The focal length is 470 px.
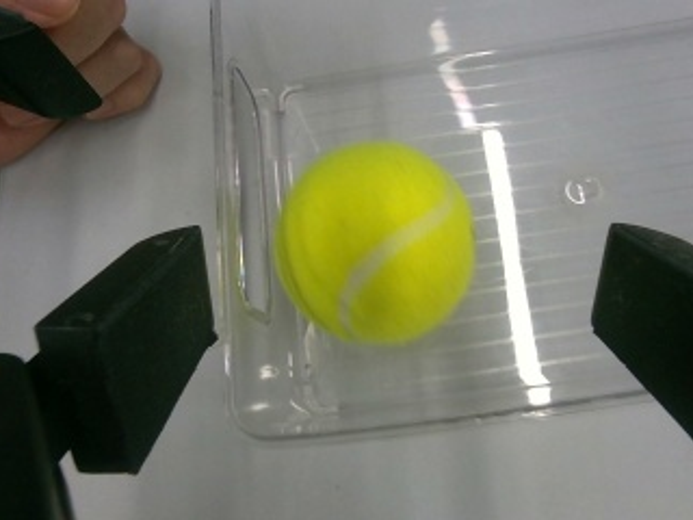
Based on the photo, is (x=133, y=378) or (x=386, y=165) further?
(x=386, y=165)

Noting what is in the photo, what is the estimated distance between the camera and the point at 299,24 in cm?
24.1

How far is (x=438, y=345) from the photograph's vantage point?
190 mm

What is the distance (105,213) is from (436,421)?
178 mm

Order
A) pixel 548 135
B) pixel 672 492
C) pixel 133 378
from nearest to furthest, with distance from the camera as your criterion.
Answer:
pixel 133 378, pixel 672 492, pixel 548 135

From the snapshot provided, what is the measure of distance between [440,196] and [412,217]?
0.014 metres

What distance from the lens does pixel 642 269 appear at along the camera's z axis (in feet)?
0.277

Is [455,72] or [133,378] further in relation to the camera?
[455,72]

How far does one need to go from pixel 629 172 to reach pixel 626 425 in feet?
0.347

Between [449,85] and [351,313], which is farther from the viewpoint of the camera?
[449,85]

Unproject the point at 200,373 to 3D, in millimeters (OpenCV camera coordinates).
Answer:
(-61, 48, 200)

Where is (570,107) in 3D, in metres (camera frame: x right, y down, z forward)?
(0.103, -0.070, 0.210)

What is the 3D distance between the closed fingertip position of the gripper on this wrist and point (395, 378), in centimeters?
8.7

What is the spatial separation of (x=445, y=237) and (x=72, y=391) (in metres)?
0.104

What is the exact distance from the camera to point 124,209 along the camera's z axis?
227 mm

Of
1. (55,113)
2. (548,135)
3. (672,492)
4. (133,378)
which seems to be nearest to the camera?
(133,378)

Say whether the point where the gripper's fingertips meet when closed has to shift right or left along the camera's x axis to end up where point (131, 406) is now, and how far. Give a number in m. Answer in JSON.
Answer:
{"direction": "left", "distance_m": 0.046}

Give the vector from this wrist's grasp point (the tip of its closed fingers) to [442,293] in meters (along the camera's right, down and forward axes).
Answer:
(0.015, 0.004, 0.031)

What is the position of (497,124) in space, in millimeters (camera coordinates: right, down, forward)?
(69, -62, 213)

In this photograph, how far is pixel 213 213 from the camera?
0.722 ft

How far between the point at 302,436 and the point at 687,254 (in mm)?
151

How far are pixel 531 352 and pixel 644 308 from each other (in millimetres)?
105

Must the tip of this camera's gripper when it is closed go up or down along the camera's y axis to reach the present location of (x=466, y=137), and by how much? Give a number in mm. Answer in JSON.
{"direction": "up", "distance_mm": 63}

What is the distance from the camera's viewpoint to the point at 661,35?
0.213 metres

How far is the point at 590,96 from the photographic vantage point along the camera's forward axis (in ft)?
0.690

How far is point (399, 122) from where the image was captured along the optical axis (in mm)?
220

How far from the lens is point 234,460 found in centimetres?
18.9
